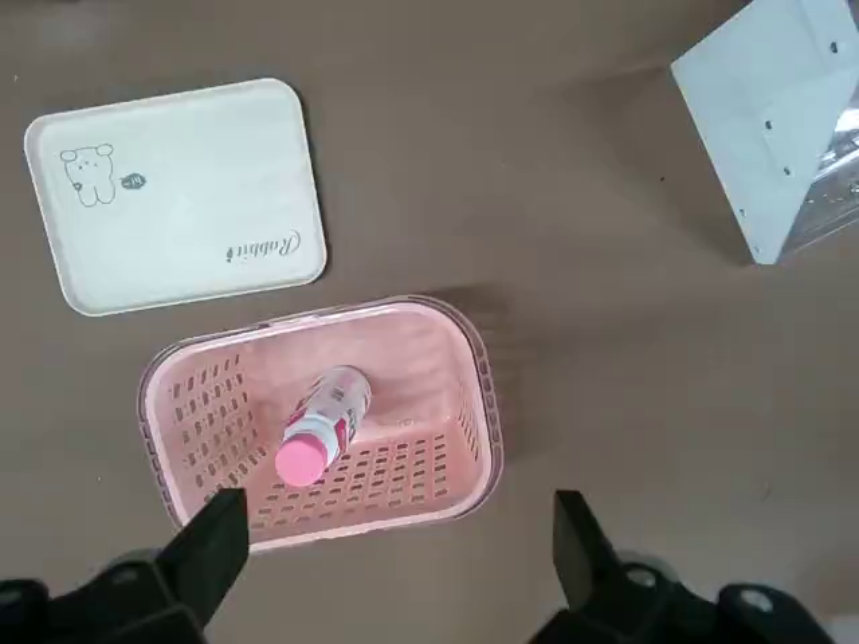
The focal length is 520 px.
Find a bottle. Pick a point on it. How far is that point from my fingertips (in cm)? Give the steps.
Where the fingertips would meet: at (404, 498), depth ≈ 15.6 cm
Bottle: at (322, 427), depth ≈ 43.4 cm
Forward = object depth − fingertip depth = 43.4 − 15.6 = 27.8 cm
Right of the fingertips ≈ -8.2 cm
Down from the fingertips ≈ 3.1 cm
Distance = √(forward² + right² + down²) = √(27.8² + (-8.2)² + 3.1²) = 29.1 cm
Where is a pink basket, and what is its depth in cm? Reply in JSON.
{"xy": [471, 416], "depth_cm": 47.0}
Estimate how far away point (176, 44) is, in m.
0.553
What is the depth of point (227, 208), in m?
0.575
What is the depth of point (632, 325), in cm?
59.4
